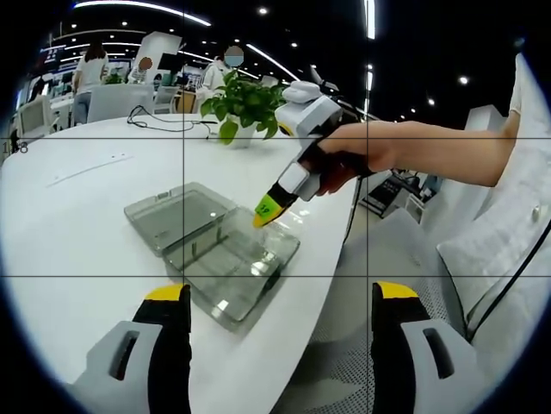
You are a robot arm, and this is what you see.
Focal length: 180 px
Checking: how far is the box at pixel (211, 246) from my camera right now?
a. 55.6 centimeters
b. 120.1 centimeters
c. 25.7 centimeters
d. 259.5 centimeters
c.
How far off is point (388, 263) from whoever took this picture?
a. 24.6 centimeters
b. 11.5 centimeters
a.
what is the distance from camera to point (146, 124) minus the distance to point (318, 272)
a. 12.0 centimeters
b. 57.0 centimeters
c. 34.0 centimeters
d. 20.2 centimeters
c.
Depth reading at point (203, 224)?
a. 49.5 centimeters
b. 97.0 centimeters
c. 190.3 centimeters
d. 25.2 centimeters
d.
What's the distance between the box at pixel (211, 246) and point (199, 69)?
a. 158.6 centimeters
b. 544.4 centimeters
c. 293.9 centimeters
b.
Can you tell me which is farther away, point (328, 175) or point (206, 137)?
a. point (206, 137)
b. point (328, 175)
a.
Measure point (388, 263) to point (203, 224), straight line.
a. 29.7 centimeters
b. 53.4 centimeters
a.
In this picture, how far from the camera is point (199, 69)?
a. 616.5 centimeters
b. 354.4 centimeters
b.
